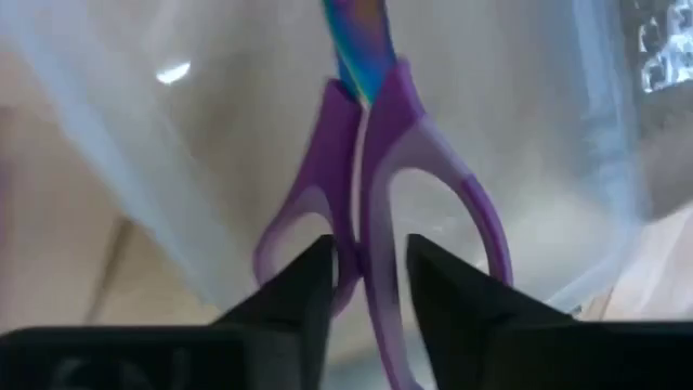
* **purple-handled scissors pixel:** (368, 206)
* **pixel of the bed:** no bed visible
